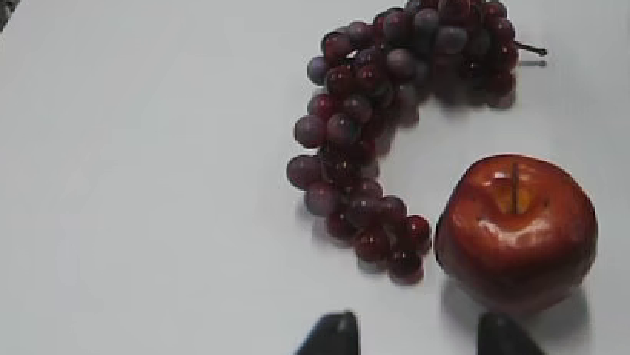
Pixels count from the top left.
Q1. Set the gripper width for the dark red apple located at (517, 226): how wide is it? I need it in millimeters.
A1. 67 millimeters.

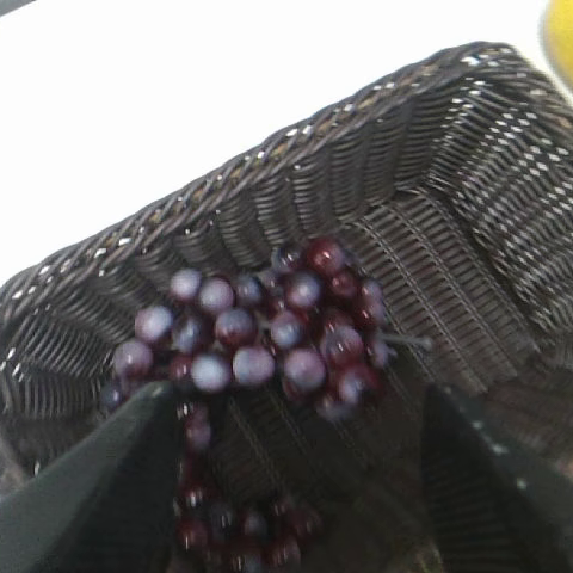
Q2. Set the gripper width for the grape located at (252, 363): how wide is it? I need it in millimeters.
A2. 19 millimeters.

